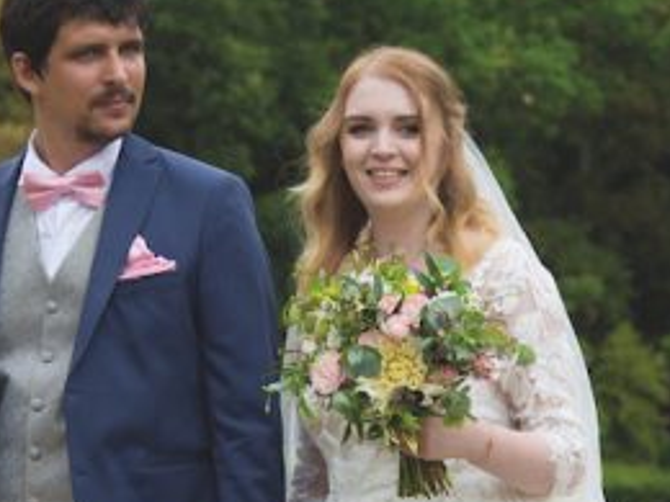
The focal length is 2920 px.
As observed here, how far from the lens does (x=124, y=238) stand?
5902 mm

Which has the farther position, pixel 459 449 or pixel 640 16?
pixel 640 16

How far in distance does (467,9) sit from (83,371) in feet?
97.7

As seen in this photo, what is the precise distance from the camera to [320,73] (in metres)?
33.1

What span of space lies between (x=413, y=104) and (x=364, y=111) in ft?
0.38

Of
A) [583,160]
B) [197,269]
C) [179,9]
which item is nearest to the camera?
[197,269]

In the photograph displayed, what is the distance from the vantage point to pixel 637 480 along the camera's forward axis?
27.4 meters

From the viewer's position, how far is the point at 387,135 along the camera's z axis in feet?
22.1

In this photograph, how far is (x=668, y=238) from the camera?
3790 centimetres

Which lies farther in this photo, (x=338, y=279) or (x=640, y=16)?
(x=640, y=16)

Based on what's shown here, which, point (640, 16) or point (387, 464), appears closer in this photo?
point (387, 464)

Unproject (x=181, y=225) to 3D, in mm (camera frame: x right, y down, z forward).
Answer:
(-312, -52, 5951)

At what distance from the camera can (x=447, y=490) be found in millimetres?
6629

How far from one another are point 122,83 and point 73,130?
0.16m

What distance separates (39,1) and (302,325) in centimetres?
102

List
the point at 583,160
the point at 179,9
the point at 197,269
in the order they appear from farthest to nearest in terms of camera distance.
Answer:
the point at 583,160 → the point at 179,9 → the point at 197,269

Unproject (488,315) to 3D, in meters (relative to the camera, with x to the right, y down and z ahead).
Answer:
(0.35, 0.15, 6.68)

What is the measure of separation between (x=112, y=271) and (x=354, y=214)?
127 centimetres

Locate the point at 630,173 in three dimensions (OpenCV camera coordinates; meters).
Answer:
(3.94, -1.03, 39.16)

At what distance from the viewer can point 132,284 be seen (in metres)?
5.87

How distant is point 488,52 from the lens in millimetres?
34630

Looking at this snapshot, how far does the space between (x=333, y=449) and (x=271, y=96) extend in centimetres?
2485

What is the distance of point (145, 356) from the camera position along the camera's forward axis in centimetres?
584
